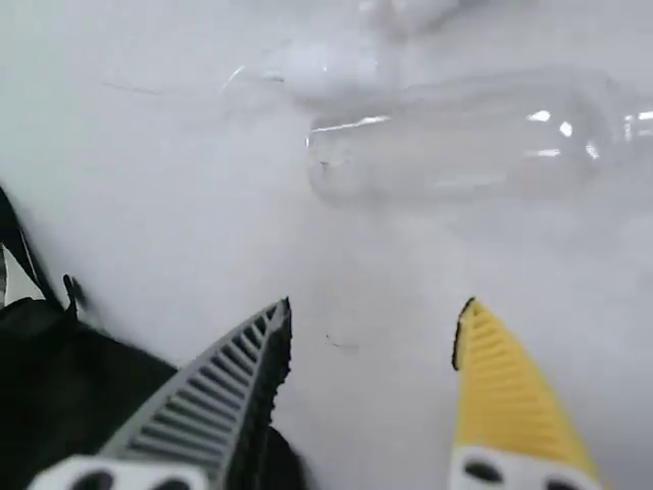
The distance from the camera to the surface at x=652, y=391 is 176 millimetres.
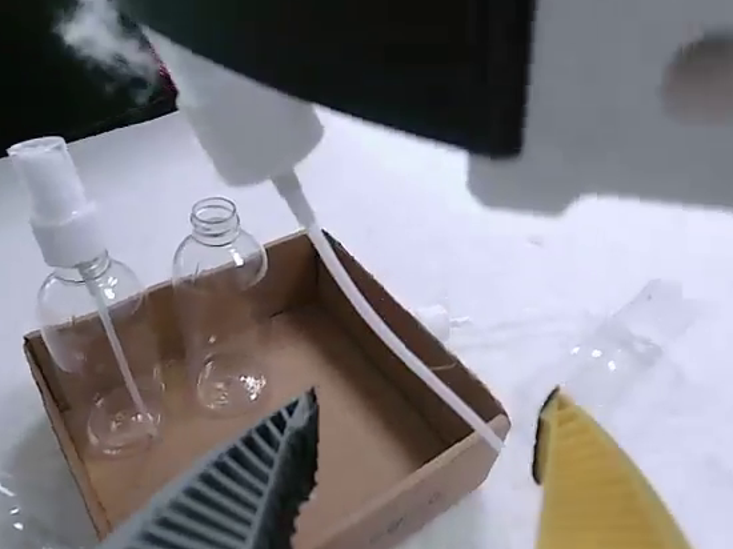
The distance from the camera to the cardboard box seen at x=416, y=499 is 291 millimetres.
